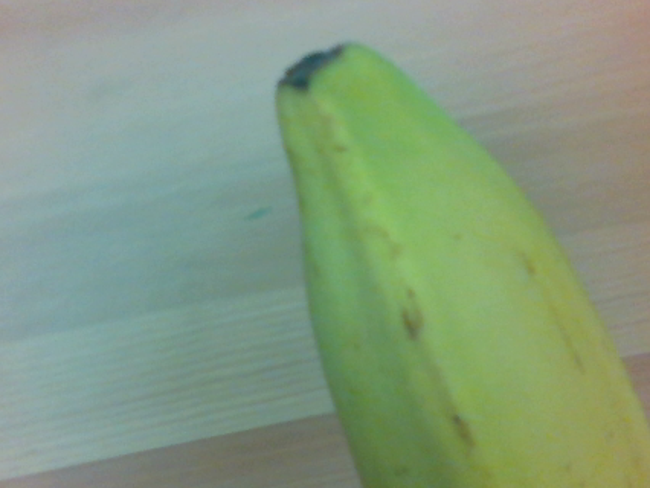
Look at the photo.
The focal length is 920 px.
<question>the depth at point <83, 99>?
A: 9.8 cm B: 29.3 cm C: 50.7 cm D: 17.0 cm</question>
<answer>B</answer>
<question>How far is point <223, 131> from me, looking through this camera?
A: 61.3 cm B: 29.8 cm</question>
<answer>B</answer>
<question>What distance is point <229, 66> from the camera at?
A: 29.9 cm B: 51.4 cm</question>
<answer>A</answer>
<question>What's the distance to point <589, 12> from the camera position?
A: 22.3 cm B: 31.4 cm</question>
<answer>B</answer>
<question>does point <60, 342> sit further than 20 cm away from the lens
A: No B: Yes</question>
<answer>B</answer>
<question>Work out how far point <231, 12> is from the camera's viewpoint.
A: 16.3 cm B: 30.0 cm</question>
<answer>B</answer>
